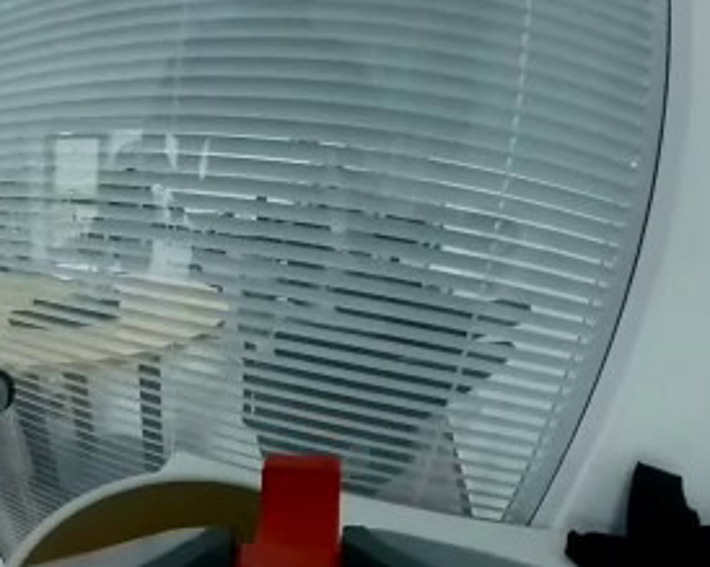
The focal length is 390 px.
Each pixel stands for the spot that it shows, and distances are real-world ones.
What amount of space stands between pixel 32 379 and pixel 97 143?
1.401 feet

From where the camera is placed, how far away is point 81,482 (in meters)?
0.558

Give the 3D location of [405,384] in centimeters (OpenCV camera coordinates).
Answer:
(6.6, 12.8, 49.0)

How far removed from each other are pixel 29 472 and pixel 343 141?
853 mm

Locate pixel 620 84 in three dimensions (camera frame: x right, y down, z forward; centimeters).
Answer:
(31.3, -23.5, 40.6)

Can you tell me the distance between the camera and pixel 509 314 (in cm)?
46.7

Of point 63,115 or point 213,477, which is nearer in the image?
point 213,477

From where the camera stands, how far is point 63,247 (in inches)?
18.72

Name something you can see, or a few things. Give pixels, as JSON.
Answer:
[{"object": "red block", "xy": [288, 555]}]

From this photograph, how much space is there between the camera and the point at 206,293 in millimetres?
482

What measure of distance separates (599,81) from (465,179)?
7.95 inches

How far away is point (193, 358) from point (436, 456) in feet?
1.188

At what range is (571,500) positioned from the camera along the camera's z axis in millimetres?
461

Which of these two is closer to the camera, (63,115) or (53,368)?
(63,115)

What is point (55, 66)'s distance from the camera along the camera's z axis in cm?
41.9

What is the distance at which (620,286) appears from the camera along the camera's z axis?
1.437 feet

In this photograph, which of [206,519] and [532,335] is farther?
[532,335]

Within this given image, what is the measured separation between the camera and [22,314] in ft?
1.658
